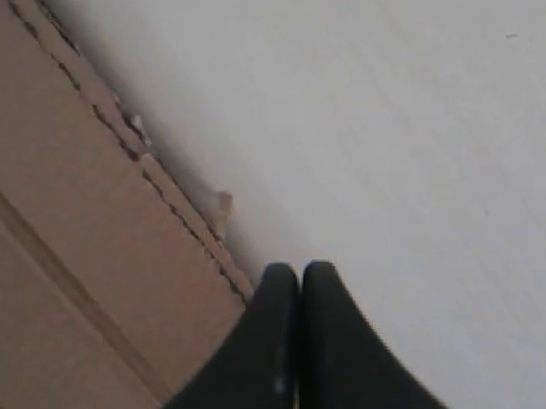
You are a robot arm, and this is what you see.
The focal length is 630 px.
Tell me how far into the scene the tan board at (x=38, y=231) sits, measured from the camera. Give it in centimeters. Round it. It's about 26cm away.
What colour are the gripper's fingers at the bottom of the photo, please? Black or very dark grey
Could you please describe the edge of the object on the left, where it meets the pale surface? The edge looks rough and ragged, with a dark broken line along it and small torn bits sticking out.
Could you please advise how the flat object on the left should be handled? Please grip it gently by its edge, so that it doesn't bend or tear further.
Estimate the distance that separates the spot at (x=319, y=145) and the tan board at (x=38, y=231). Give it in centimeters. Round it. They're about 12cm apart.
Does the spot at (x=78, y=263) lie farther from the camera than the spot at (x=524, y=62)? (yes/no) Yes
